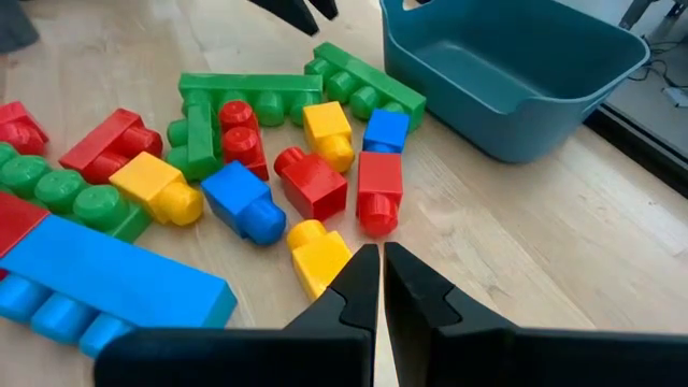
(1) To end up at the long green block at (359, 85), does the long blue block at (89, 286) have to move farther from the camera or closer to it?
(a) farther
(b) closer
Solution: a
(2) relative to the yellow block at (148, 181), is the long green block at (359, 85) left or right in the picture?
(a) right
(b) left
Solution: a
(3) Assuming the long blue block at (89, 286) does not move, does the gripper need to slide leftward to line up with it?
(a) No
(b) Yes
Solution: b
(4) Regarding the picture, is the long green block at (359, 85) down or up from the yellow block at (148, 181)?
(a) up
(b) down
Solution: a
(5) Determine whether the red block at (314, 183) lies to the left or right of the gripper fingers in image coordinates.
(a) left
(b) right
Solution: a
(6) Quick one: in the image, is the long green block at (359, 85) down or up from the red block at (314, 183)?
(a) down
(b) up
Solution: b
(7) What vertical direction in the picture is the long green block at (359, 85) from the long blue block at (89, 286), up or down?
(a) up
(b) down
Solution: a
